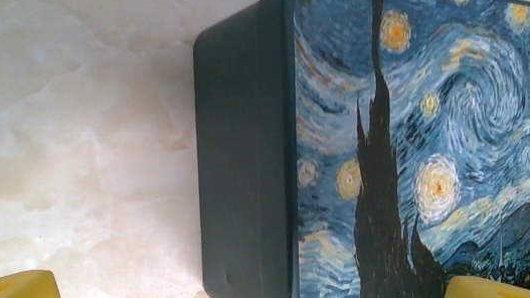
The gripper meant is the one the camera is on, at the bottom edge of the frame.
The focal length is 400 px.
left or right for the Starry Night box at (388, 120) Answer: Right
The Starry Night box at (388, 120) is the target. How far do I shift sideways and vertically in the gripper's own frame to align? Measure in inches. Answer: Right by 1.6 in, up by 1.1 in
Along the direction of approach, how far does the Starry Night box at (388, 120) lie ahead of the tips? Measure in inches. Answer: Approximately 1.7 in
